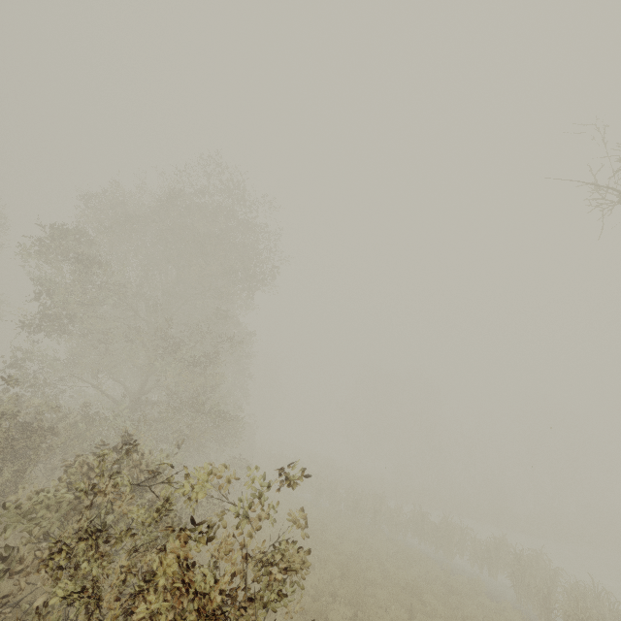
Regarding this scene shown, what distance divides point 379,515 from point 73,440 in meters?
16.5

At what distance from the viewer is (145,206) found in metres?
18.6

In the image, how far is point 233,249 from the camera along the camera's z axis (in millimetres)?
19156

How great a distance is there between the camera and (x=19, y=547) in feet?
17.3

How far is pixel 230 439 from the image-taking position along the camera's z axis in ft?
62.1

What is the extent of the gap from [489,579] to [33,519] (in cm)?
1930

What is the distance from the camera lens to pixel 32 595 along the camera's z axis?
647cm

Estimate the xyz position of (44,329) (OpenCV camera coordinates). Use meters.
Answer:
(-11.81, 0.84, 13.77)

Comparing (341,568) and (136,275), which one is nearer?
(341,568)

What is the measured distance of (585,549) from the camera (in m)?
28.9

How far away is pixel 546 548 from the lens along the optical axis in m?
25.8

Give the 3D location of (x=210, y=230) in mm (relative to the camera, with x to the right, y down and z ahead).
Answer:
(-6251, -4983, 19328)

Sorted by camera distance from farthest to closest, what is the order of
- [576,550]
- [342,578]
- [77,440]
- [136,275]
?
1. [576,550]
2. [136,275]
3. [77,440]
4. [342,578]

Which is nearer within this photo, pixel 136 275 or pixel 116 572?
pixel 116 572

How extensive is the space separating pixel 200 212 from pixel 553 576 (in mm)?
23758

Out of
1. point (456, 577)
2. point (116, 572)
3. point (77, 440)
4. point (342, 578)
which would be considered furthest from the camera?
point (456, 577)

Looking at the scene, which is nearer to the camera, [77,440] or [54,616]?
[54,616]

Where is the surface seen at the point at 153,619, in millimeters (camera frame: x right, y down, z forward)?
(-1452, 2863, 2877)
